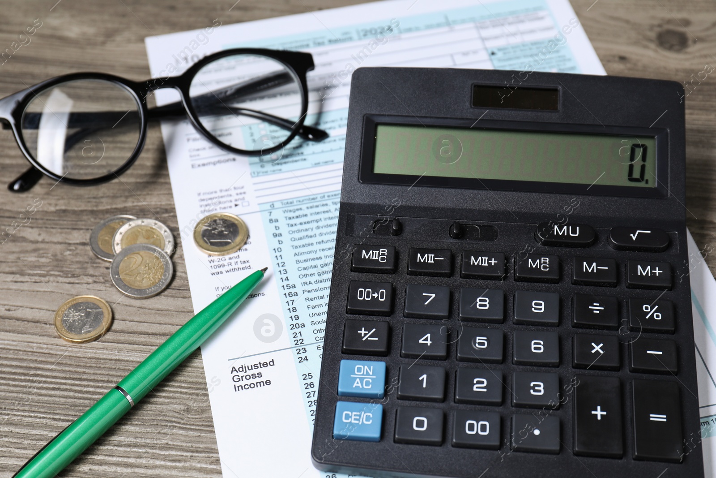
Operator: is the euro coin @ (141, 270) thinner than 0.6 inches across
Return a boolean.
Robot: false
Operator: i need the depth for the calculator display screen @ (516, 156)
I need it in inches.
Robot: 13.3
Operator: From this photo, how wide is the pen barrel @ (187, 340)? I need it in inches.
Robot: 0.4
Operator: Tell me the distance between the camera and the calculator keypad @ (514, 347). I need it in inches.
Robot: 12.1
